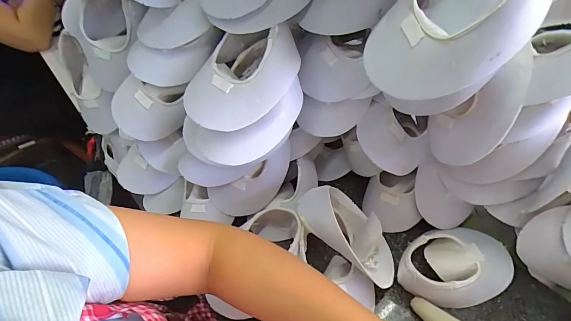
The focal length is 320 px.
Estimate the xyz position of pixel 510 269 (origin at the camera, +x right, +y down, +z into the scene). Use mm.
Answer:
(295, 142, 413)

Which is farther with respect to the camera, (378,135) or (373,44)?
(378,135)

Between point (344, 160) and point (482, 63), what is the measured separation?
0.993 ft

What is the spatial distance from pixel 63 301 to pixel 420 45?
292 millimetres

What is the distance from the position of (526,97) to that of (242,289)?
0.307 metres

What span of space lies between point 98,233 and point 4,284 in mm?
68

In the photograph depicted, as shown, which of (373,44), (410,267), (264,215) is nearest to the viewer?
(373,44)

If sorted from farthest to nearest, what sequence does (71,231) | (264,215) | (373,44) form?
(264,215)
(373,44)
(71,231)

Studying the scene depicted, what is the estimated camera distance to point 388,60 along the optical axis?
27.2 centimetres

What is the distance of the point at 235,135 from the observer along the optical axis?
0.336 metres

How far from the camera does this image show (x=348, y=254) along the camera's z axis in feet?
1.242

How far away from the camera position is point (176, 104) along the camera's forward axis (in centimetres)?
40.8

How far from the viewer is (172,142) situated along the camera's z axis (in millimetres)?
458

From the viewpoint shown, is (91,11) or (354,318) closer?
(354,318)

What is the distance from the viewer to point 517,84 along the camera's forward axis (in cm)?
27.9

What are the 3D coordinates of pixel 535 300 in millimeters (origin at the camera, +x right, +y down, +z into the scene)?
(312, 175, 394)

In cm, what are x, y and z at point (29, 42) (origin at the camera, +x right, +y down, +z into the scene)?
(-72.0, -33.3, 88.8)

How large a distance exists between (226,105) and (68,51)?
35.2 cm

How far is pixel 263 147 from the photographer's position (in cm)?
35.2

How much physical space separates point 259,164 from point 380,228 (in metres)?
0.178

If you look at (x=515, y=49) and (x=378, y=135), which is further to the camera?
(x=378, y=135)

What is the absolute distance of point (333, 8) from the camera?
1.065ft

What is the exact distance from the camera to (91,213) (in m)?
0.237
